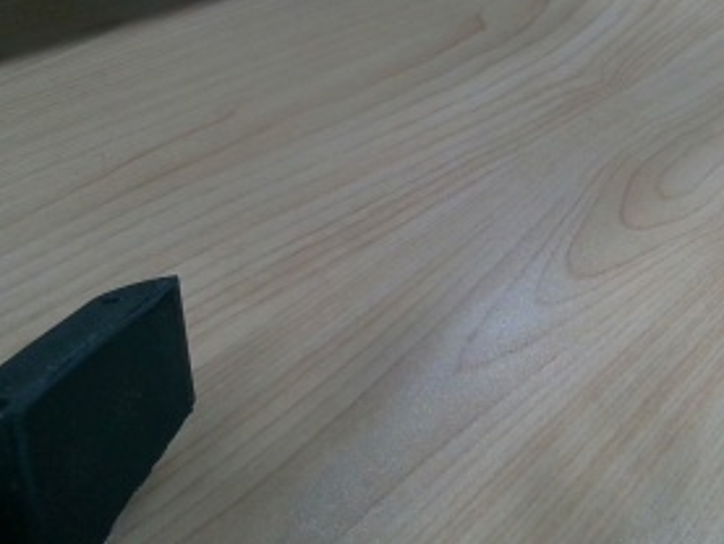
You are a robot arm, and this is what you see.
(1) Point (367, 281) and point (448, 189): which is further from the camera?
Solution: Point (448, 189) is farther.
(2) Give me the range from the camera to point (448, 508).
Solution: Estimated at 0.163 metres.
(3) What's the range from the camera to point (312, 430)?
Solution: I'd estimate 0.178 metres.
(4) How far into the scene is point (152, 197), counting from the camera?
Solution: It's about 0.241 metres away.
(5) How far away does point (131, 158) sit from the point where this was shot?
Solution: It's roughly 0.256 metres from the lens.
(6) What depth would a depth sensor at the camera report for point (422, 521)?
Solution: Approximately 0.161 metres.
